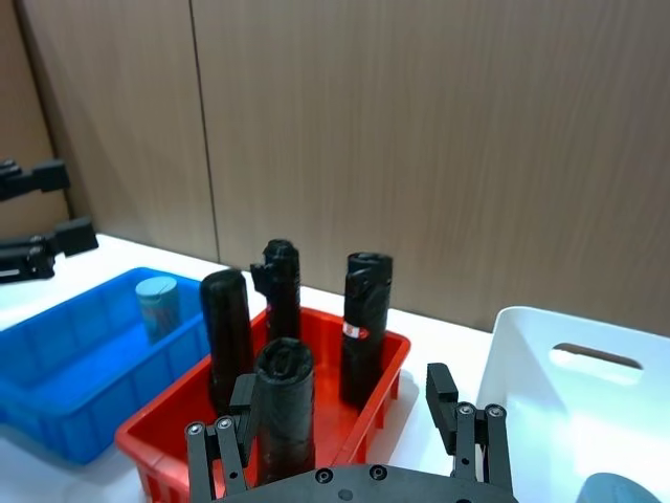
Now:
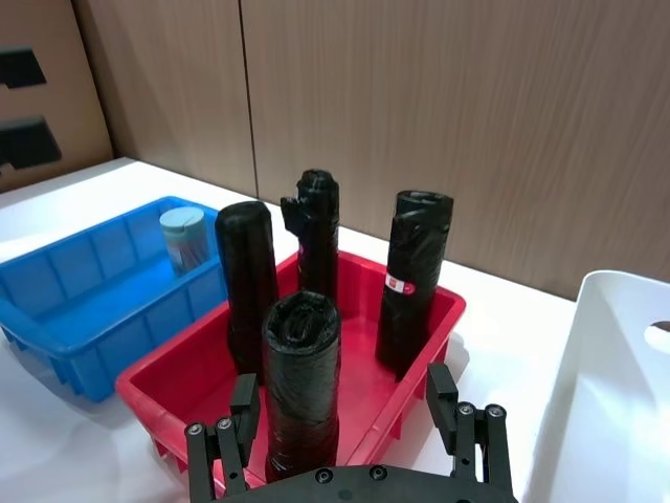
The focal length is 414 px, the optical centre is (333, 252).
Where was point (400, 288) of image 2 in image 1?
[356, 334]
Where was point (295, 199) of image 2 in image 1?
[262, 265]
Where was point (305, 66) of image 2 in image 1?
[261, 149]
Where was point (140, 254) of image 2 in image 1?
[115, 321]
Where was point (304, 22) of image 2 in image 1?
[259, 114]
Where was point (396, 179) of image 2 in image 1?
[344, 240]
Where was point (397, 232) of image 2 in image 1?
[350, 287]
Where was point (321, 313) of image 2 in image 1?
[298, 354]
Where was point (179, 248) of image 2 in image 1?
[155, 314]
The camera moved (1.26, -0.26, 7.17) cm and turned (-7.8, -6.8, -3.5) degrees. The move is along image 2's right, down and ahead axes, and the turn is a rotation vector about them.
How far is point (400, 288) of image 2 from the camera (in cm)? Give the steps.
In image 1: (356, 334)
Lens distortion: small
Without the rotation = (356, 334) rotated by (7.8, 6.8, 3.5) degrees = (402, 280)
Parallax in y = 280 − 288 = -8 px, too small to triangulate
Depth ≈ 34.5 cm
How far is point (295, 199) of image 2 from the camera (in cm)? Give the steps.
In image 1: (262, 265)
Lens distortion: small
Without the rotation = (262, 265) rotated by (7.8, 6.8, 3.5) degrees = (313, 206)
Parallax in x = 313 − 295 = 18 px
Pixels from centre = 313 − 333 = -20 px
Depth = (focal length × move right − pixels from centre × move ahead) ÷ parallax = (414 × 1.26 − (-20) × 7.17) ÷ 18 = (521.64 − (-143.4)) ÷ 18 = 665.04 ÷ 18 = 36.9 cm
